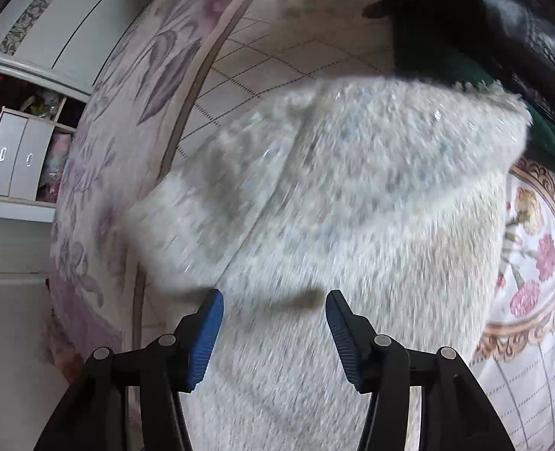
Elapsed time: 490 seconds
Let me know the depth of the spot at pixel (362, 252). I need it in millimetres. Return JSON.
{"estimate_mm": 112}

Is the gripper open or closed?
The gripper is open, with a gap between its fingers.

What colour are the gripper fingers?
Black

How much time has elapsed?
490 seconds have elapsed.

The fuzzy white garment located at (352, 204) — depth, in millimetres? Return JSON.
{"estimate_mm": 110}

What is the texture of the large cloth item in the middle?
It looks fuzzy, with many small shaggy tufts.

